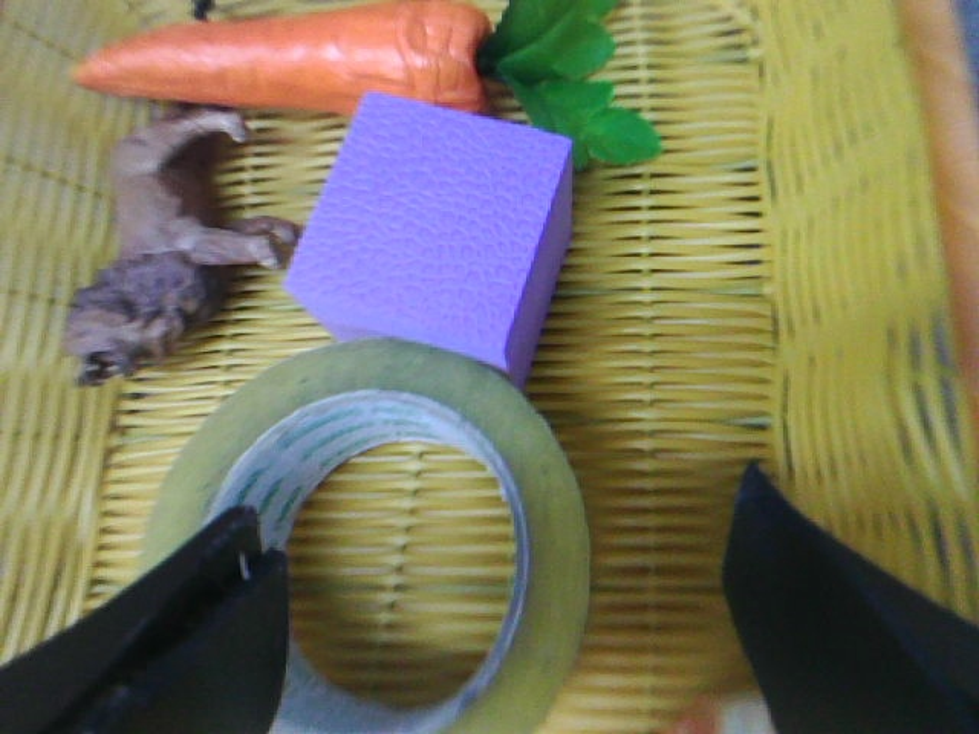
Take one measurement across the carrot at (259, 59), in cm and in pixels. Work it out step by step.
Physical size ≈ 13.1 cm
Edges: (83, 64), (474, 54)
Size in pixels = √((474 − 83)² + (64 − 54)²) = 391 px
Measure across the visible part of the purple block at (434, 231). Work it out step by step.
Physical size ≈ 6.2 cm
Edges: (408, 338), (464, 114)
Size in pixels = √((464 − 408)² + (338 − 114)²) = 231 px
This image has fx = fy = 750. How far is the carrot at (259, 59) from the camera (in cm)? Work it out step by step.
Distance from the camera = focal length × physical size / size in pixels = 750 × 13.1 / 391 = 25.1 cm
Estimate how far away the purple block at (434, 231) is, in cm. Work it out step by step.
Distance from the camera = focal length × physical size / size in pixels = 750 × 6.2 / 231 = 20.1 cm
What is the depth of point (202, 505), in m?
0.193
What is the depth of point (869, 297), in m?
0.190
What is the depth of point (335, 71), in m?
0.237
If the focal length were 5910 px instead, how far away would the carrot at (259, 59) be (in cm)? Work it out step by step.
Distance from the camera = focal length × physical size / size in pixels = 5910 × 13.1 / 391 = 198.0 cm
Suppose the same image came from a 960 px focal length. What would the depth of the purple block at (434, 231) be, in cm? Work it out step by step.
Distance from the camera = focal length × physical size / size in pixels = 960 × 6.2 / 231 = 25.8 cm
